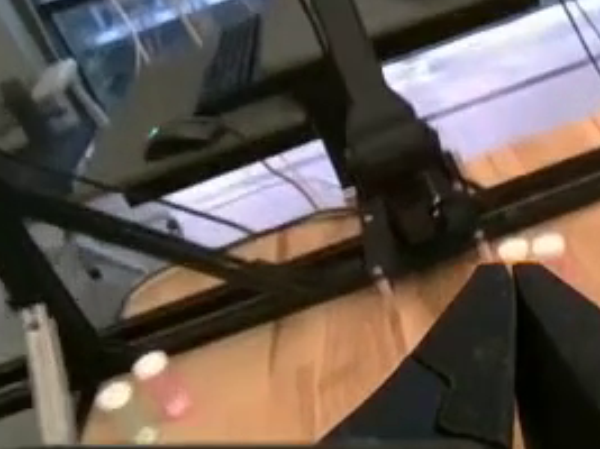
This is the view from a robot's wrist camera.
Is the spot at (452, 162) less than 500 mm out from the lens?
No
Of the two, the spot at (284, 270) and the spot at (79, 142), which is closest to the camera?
The spot at (284, 270)
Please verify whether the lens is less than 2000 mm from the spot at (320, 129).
Yes
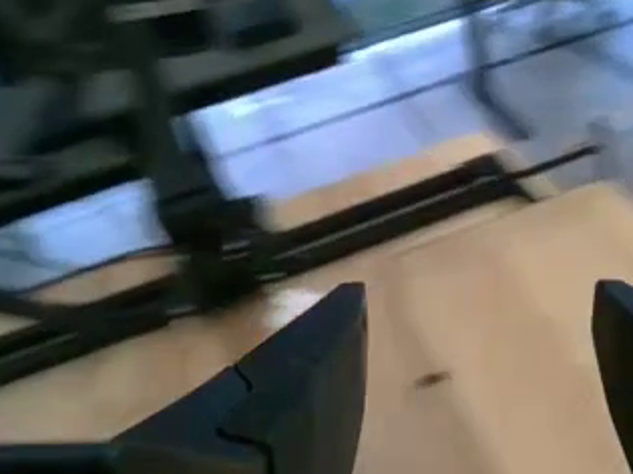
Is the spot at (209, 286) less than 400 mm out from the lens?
No
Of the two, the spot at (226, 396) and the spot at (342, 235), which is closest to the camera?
The spot at (226, 396)
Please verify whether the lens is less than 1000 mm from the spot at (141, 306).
Yes
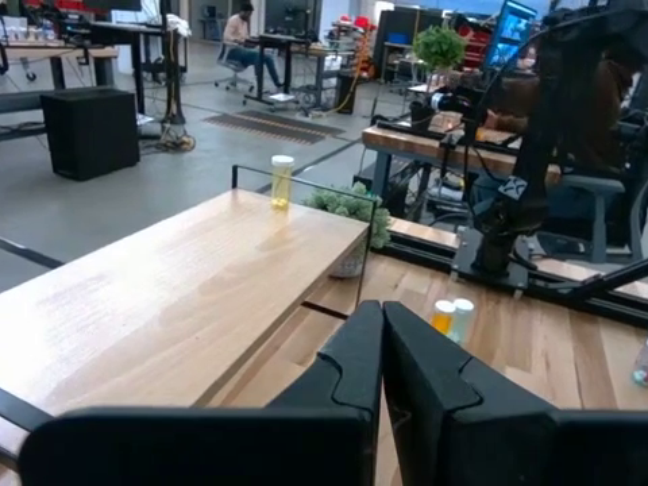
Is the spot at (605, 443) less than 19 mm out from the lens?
No
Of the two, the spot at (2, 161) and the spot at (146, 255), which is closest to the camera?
The spot at (146, 255)
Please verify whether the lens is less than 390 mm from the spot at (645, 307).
No
